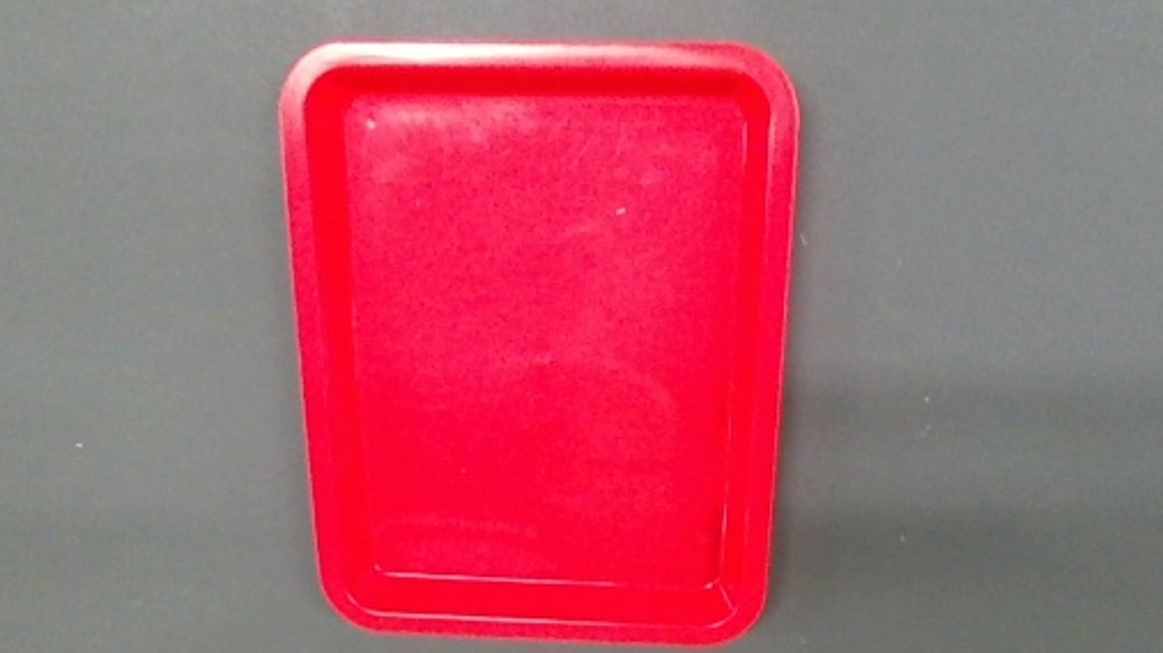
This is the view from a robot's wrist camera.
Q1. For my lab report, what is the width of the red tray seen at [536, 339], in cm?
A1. About 27.0 cm.

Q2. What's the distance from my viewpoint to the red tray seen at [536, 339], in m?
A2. The depth is 0.508 m.

